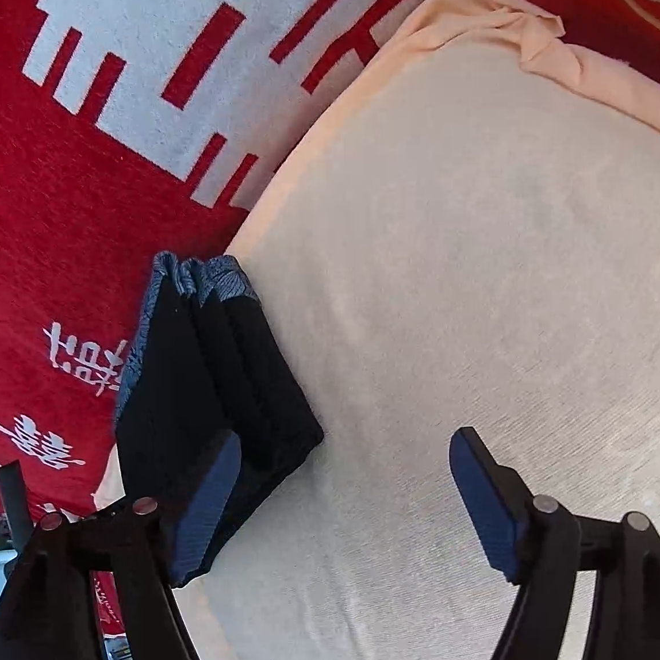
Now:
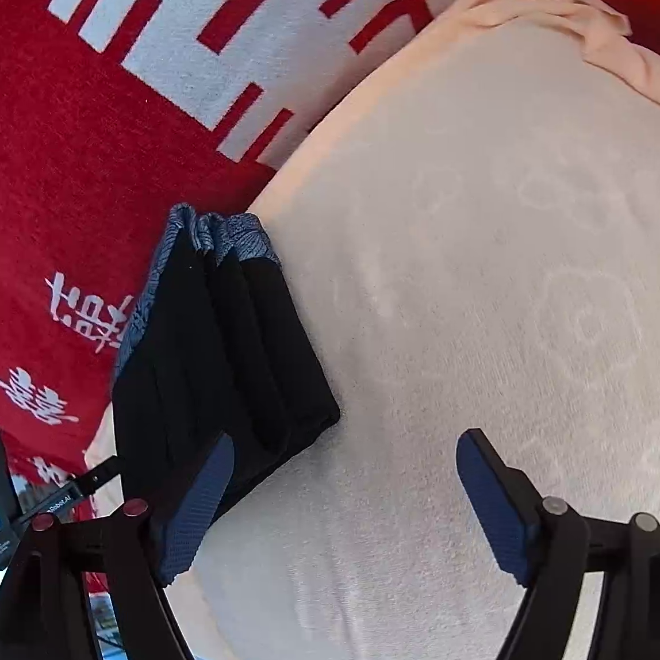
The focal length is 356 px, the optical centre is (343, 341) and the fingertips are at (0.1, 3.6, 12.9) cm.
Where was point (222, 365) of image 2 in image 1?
[211, 398]
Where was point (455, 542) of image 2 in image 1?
[439, 542]
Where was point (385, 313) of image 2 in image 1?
[356, 336]
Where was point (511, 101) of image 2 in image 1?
[456, 119]
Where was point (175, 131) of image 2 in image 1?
[151, 185]
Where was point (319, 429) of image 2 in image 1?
[307, 448]
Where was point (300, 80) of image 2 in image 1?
[260, 125]
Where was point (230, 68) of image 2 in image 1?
[194, 121]
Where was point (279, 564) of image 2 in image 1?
[284, 580]
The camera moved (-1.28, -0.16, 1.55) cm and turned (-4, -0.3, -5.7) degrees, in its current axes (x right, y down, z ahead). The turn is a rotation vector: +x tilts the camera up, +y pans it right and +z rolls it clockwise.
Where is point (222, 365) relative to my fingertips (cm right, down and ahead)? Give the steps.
In image 1: (211, 398)
Lens distortion: too large to triangulate
Depth: about 17.6 cm
Right of the camera: about -6.3 cm
Down from the camera: about 1.2 cm
Offset = (right, down, depth) - fingertips = (-6.3, 1.2, 17.6) - (0.1, 3.6, 12.9) = (-6.4, -2.4, 4.7) cm
Between the fingers? no
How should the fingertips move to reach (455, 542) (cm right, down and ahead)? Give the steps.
In image 1: (439, 542)
Lens distortion: too large to triangulate
Depth: about 14.2 cm
Right of the camera: about 5.3 cm
Down from the camera: about 9.4 cm
Offset = (right, down, depth) - fingertips = (5.3, 9.4, 14.2) - (0.1, 3.6, 12.9) = (5.2, 5.8, 1.3) cm
Between the fingers? no
